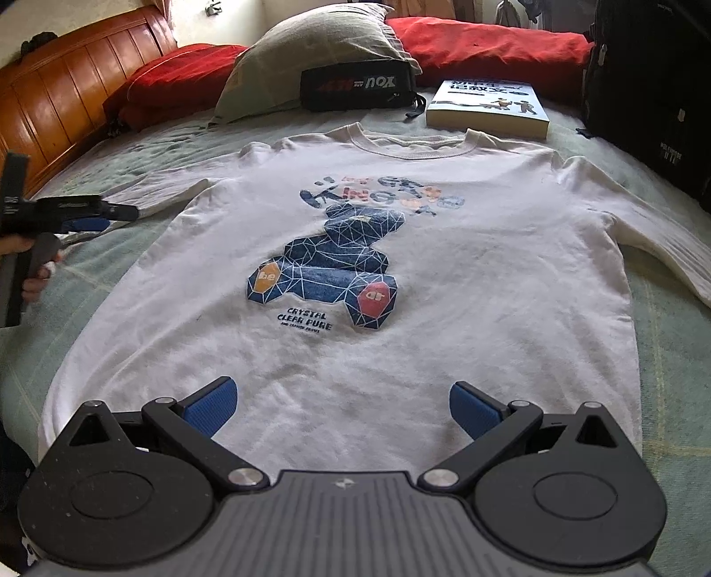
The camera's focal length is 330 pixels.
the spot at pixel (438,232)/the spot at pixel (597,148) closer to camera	The spot at pixel (438,232).
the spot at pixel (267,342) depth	20.0 cm.
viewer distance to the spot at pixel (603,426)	6.5 cm.
